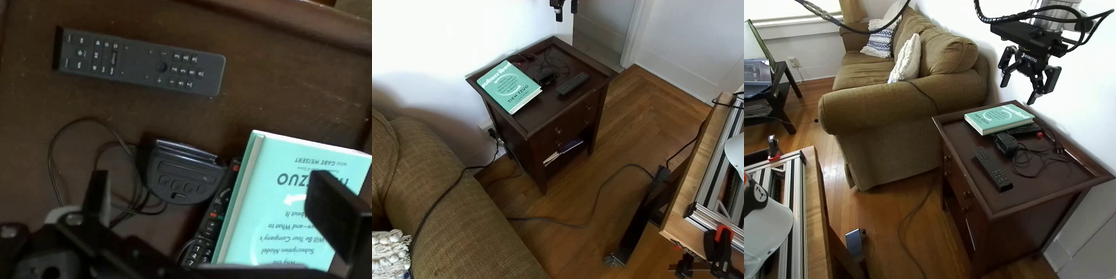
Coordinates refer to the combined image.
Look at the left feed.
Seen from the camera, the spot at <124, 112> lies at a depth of 41cm.
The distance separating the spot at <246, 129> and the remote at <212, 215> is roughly 11cm.
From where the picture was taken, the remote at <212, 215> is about 44cm away.
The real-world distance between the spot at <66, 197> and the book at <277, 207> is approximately 25cm.
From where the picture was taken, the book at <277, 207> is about 43cm away.
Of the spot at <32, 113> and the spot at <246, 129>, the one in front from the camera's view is the spot at <32, 113>.
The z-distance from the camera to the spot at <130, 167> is 43cm.
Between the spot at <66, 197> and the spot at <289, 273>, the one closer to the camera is the spot at <289, 273>.
